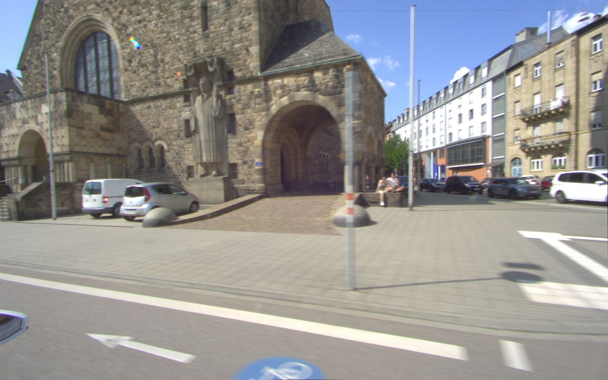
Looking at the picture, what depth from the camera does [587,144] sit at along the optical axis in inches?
1255

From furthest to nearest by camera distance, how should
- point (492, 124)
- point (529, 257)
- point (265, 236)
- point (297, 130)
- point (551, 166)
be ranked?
point (492, 124)
point (551, 166)
point (297, 130)
point (265, 236)
point (529, 257)

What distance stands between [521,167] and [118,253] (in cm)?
4824

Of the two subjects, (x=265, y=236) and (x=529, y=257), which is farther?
(x=265, y=236)

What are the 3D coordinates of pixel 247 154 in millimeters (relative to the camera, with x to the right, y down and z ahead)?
(-3155, -2217, 17160)

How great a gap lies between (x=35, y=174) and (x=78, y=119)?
19.8ft

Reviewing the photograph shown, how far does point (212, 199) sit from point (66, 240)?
27.5 feet

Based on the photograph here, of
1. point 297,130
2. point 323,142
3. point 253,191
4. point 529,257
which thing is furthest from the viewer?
point 323,142

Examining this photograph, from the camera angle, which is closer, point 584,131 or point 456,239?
point 456,239

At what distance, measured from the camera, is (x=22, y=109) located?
19262mm

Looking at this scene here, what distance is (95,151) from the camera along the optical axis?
18818 mm

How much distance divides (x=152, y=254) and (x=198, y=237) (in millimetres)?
2012

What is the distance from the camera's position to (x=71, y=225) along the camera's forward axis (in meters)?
12.7

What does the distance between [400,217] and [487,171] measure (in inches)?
1794

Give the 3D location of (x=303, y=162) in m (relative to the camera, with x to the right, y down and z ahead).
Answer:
(-0.07, -2.21, 21.67)

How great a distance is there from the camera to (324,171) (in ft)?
101

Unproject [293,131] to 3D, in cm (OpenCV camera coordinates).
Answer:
(-69, -403, 2036)

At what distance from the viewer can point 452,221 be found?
10336 mm

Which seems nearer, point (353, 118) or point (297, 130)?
point (353, 118)

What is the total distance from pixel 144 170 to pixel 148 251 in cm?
1481

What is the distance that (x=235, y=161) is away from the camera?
17.5 metres

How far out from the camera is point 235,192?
57.5 ft

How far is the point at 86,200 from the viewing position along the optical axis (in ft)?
48.9
